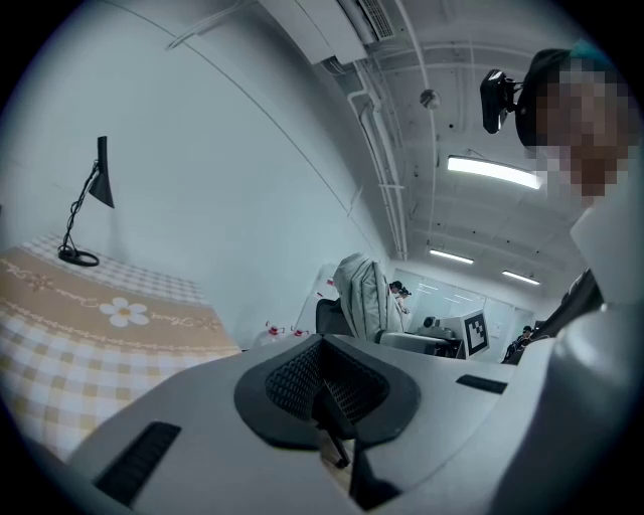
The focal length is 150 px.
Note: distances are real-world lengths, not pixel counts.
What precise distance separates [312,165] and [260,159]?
23.90 inches

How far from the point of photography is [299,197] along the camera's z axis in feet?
4.765

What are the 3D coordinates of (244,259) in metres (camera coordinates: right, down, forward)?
(-0.631, -0.003, 1.167)

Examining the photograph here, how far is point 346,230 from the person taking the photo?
2.290m

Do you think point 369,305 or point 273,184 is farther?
point 273,184

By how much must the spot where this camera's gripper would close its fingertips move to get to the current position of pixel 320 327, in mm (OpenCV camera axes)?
(-13, 402, 856)

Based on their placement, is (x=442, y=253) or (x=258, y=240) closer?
(x=258, y=240)

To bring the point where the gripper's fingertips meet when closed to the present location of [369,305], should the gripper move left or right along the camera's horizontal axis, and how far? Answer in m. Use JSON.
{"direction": "right", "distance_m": 0.055}

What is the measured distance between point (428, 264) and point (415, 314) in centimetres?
156.8

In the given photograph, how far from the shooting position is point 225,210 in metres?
0.962

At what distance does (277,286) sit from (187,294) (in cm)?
90.5

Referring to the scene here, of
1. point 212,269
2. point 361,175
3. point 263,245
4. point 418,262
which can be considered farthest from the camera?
point 418,262

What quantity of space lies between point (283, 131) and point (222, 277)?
134.1 centimetres

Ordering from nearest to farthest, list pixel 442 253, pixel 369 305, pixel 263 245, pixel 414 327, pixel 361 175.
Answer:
pixel 369 305, pixel 263 245, pixel 361 175, pixel 442 253, pixel 414 327

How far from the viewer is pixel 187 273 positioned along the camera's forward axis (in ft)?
2.740

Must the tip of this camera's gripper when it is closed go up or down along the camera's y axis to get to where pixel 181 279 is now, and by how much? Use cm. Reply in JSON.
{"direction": "down", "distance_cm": 7.3}

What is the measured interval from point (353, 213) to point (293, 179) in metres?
1.258

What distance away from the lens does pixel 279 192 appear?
126.5 cm

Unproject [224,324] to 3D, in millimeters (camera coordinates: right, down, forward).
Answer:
(-832, 563, 1131)

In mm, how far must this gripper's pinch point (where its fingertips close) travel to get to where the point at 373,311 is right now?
97

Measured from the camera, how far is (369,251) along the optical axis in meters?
3.220

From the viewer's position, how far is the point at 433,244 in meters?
3.841

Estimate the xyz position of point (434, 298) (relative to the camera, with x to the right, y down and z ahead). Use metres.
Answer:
(3.264, 1.128, 3.753)

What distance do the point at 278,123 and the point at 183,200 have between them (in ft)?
3.261

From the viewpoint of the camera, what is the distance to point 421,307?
3861 millimetres

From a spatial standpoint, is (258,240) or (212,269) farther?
(258,240)

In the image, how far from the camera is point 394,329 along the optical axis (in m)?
0.182
